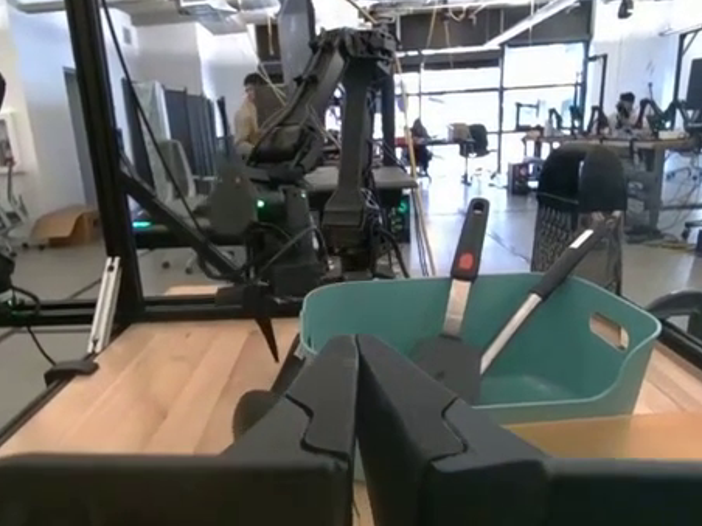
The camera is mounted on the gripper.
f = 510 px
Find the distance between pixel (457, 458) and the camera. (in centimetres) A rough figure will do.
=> I'd say 6 cm.
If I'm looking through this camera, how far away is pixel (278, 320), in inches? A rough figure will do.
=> Estimated at 30 in.
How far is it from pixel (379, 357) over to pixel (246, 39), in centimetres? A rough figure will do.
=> 559 cm or so.
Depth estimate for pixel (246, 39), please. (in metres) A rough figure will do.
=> Looks like 5.08 m.
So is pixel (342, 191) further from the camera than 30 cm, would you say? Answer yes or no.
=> Yes
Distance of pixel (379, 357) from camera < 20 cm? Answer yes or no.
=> Yes
